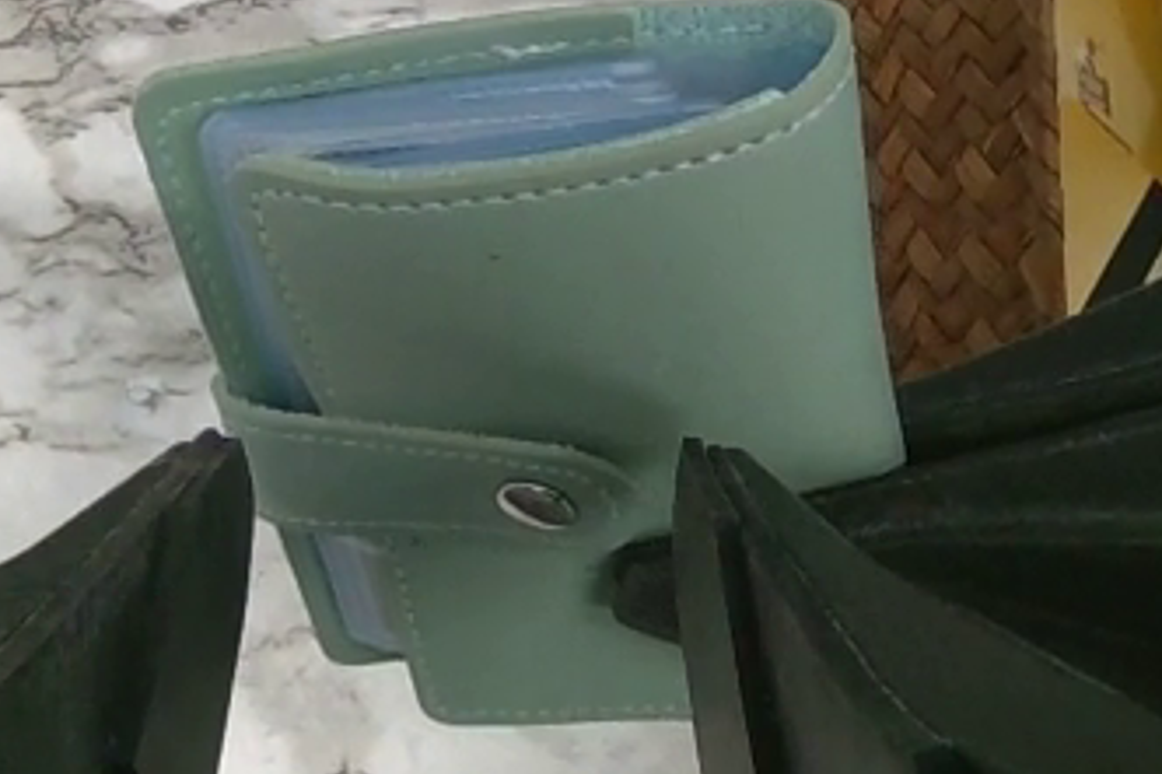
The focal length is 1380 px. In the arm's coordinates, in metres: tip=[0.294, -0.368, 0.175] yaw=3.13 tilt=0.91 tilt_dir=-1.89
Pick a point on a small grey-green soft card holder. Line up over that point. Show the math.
Small grey-green soft card holder: at (516, 253)
Spot straight below the gripper: (427, 463)
Offset right in the image ~ 0.002 m
Offset up in the image ~ 0.024 m
Image right, in the arm's axes = (cos(yaw), sin(yaw)) = (cos(3.13), sin(3.13)) = (-1.000, 0.012)
Image up, in the arm's axes = (-sin(yaw), cos(yaw)) = (-0.012, -1.000)
Move = offset right * image right + offset up * image up = 0.002 * (-1.000, 0.012) + 0.024 * (-0.012, -1.000) = (-0.002, -0.024) m
Goal = tip + move = (0.294, -0.368) + (-0.002, -0.024) = (0.292, -0.392) m
Distance to move = sqrt((-0.002)**2 + (-0.024)**2) = 0.024 m
Already lined up (within 0.02 m)? 0.024 >= 0.02, so no
